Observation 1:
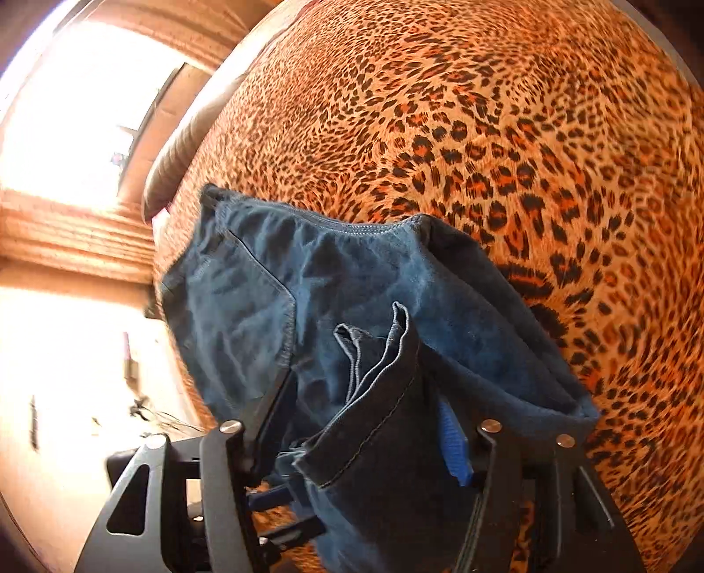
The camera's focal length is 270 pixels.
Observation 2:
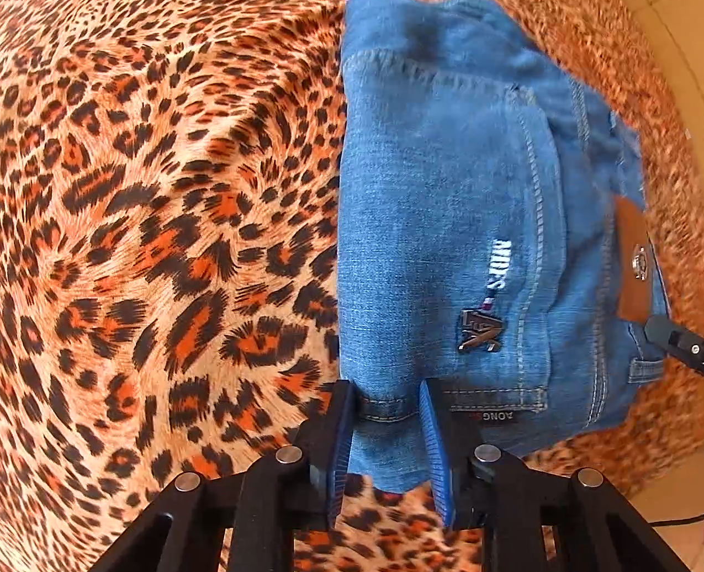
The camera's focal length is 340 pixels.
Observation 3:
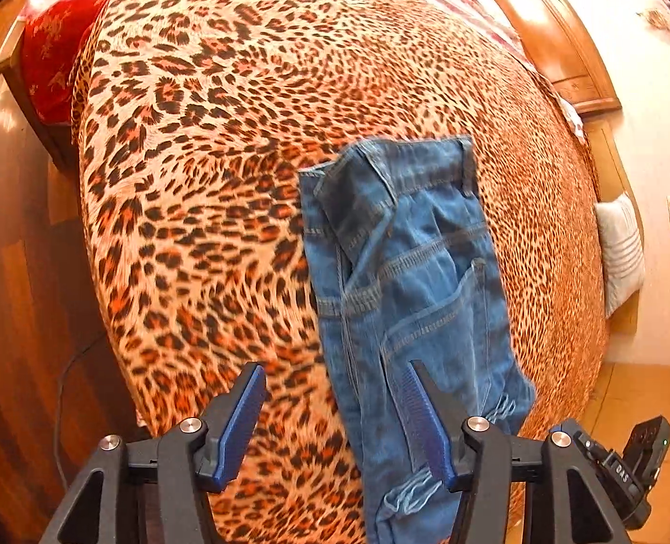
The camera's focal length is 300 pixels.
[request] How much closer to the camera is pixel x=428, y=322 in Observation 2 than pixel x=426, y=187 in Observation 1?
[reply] 4.4 cm
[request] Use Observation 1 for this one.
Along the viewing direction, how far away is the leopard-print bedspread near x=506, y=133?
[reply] 13.3 cm
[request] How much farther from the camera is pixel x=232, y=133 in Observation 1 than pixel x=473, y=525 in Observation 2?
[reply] 29.6 cm
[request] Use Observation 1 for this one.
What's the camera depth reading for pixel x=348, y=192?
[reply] 20.5 cm
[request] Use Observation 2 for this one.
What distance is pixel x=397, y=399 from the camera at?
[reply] 11.9 cm
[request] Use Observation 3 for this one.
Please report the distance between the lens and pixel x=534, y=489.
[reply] 5.9 cm
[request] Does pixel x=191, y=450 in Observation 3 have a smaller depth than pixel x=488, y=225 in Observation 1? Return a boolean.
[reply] true
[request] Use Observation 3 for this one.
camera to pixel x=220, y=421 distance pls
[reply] 8.0 cm
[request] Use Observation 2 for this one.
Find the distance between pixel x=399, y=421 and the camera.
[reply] 12.0 cm
